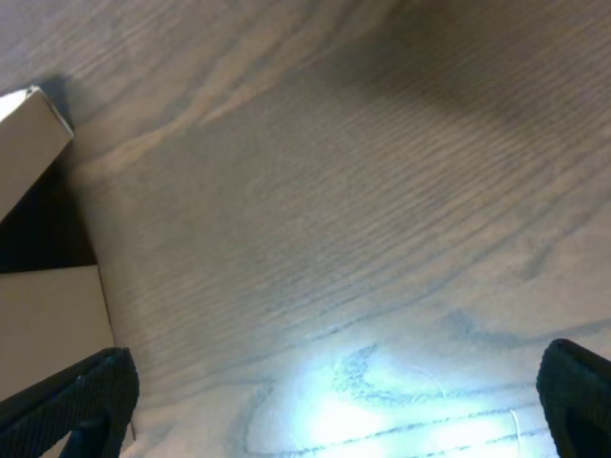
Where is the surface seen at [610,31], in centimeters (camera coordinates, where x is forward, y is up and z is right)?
(21.8, 11.1, 17.1)

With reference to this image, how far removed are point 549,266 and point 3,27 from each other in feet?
1.40

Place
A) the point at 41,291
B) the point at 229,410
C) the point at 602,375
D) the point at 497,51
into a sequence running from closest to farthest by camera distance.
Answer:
1. the point at 602,375
2. the point at 497,51
3. the point at 41,291
4. the point at 229,410

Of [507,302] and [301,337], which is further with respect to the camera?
[301,337]

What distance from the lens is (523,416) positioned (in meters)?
0.24

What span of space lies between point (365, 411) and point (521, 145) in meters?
0.19

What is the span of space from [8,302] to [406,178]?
0.791 feet

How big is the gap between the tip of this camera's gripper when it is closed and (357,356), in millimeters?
177

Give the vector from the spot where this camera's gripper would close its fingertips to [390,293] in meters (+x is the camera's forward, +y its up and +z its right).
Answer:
(0.161, -0.006, 0.047)

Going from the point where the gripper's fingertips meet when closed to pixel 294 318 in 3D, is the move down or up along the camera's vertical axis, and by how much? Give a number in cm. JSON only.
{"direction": "down", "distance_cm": 2.5}

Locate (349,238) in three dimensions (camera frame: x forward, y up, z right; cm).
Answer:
(26.2, -0.6, 2.9)

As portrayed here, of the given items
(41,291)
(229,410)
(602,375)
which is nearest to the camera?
(602,375)

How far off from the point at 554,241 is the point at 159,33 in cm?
29.3

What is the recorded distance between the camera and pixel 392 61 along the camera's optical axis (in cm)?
25.2

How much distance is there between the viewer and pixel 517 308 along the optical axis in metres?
0.24

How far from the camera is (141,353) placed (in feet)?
1.00

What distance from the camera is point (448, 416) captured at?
0.25m

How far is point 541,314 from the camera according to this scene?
23.2 cm

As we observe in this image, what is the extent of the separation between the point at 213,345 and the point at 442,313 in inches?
6.13

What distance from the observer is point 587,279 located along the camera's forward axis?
0.23 metres

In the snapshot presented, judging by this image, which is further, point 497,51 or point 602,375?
point 497,51

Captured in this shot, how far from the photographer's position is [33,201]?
0.33 m

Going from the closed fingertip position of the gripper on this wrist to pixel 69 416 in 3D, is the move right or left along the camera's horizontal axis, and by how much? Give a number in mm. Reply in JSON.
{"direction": "left", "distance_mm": 48}

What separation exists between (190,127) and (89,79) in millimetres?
91

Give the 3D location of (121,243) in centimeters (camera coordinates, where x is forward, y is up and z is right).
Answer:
(30.8, -1.1, -13.2)

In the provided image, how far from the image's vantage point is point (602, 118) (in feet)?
0.72

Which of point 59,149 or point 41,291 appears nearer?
point 41,291
